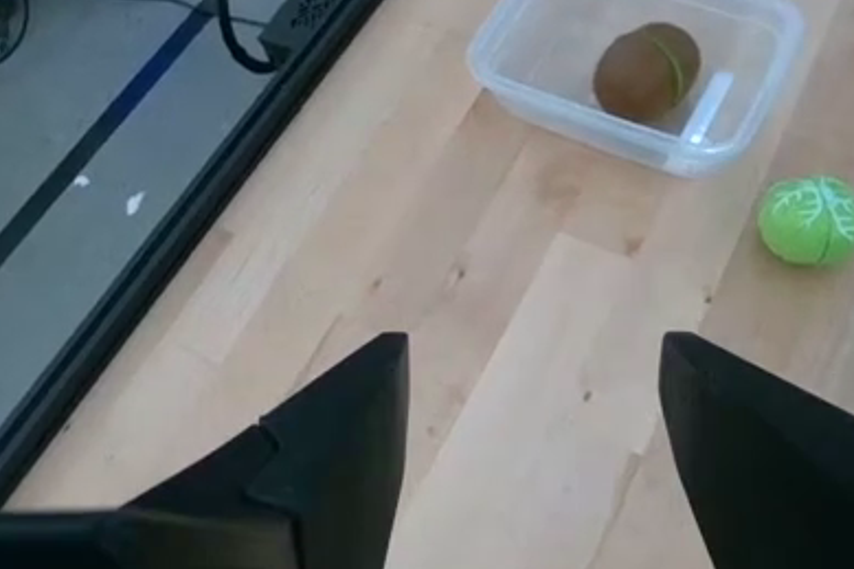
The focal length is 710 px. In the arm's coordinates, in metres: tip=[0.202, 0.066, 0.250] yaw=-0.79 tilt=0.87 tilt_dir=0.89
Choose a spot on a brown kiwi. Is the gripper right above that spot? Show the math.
Brown kiwi: pixel (648, 67)
Going straight down, the gripper lands at: (574, 557)
Error right in the picture ~ 0.061 m
Error up in the picture ~ 0.249 m
Picture right, in the arm's axes = (cos(yaw), sin(yaw)) = (cos(-0.79), sin(-0.79)) = (0.704, -0.710)
Picture up, in the arm's axes = (-sin(yaw), cos(yaw)) = (0.710, 0.704)
Move = error right * picture right + error up * picture up = 0.061 * (0.704, -0.710) + 0.249 * (0.710, 0.704) = (0.220, 0.132) m
Goal = tip + move = (0.202, 0.066) + (0.220, 0.132) = (0.422, 0.198) m
Distance to move = sqrt(0.220**2 + 0.132**2) = 0.257 m
Lined up (within 0.02 m)? 0.257 >= 0.02, so no
